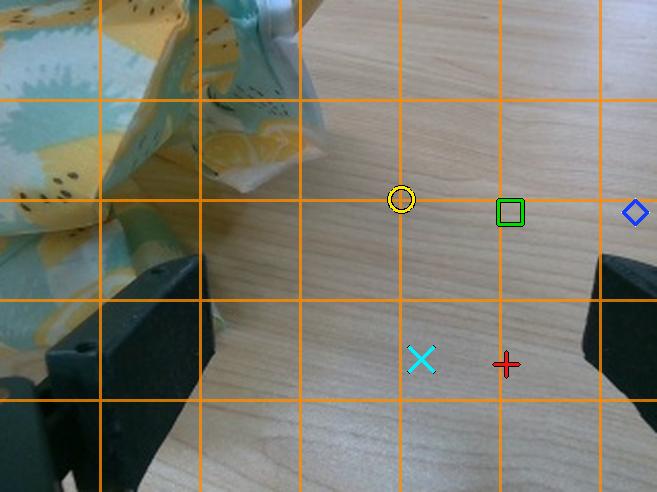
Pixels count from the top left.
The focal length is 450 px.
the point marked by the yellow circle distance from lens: 0.19 metres
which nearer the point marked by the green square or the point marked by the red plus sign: The point marked by the red plus sign
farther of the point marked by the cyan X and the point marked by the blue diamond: The point marked by the blue diamond
